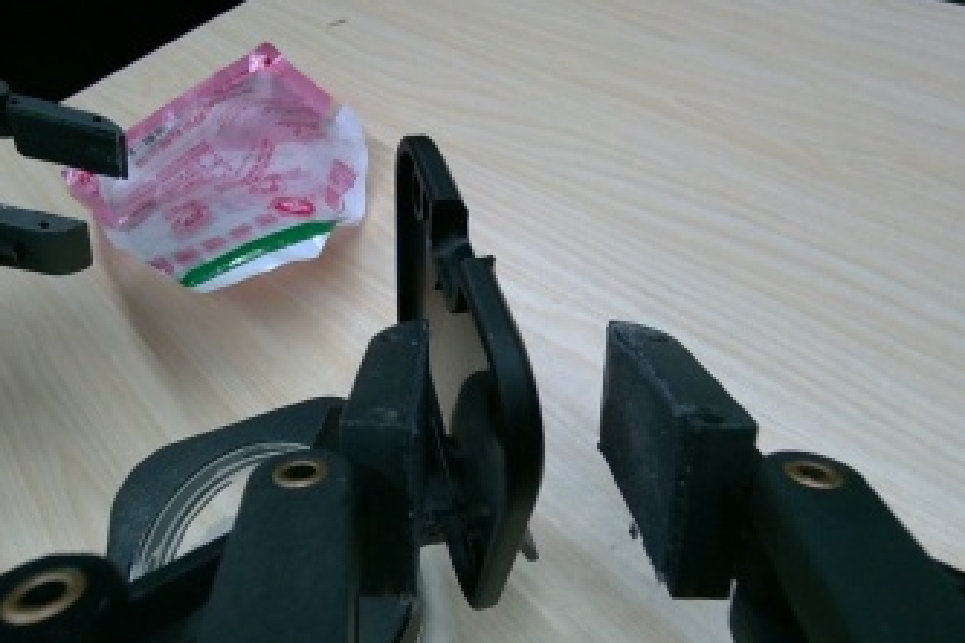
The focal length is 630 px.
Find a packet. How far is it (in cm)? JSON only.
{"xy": [230, 201], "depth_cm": 31.9}
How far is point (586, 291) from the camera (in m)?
0.287
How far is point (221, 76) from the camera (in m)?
0.411
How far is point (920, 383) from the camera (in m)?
0.236
